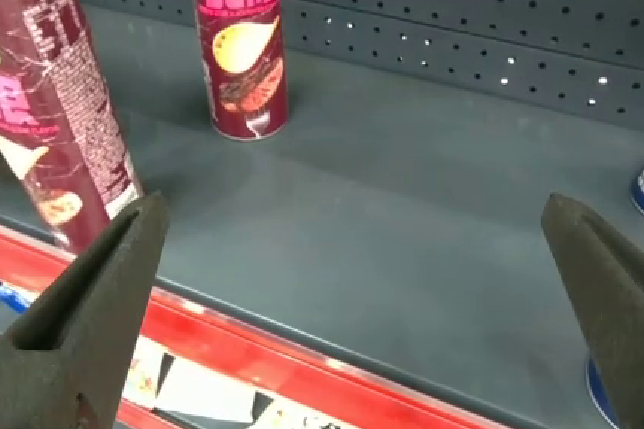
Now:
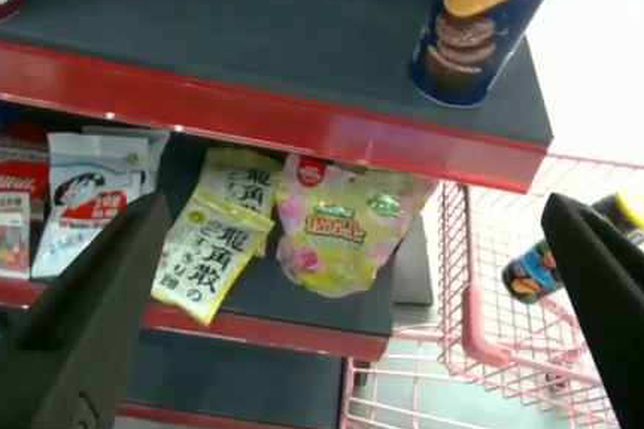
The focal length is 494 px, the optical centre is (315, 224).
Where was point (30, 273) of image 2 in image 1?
[155, 402]
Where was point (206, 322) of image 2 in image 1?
out of view
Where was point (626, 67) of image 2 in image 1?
out of view
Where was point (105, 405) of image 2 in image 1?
on the gripper
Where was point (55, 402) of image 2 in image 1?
on the gripper
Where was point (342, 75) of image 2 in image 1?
[486, 381]
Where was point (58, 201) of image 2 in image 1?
hidden
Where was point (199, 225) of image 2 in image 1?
hidden
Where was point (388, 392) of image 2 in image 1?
out of view
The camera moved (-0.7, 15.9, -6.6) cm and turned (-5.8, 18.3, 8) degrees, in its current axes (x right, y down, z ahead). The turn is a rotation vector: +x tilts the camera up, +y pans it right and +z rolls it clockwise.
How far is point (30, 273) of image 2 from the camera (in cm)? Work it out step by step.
Same point in image 1: (155, 402)
Lens distortion: small
Without the rotation = (155, 402) rotated by (5.8, -18.3, -8) degrees = (-7, 406)
Shift in y = 406 - 273 = 133 px
Pixels from centre = 406 - 224 = 182 px
Depth = (focal length · move down - pixels from centre · move ahead) / shift = (494 · 15.9 - 182 · (-6.6)) / 133 = (7854.6 - (-1201.2)) / 133 = 9055.8 / 133 = 68.1 cm
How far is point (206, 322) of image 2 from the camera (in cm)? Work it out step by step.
Same point in image 1: out of view, so can't triangulate
Depth ≈ 65.9 cm
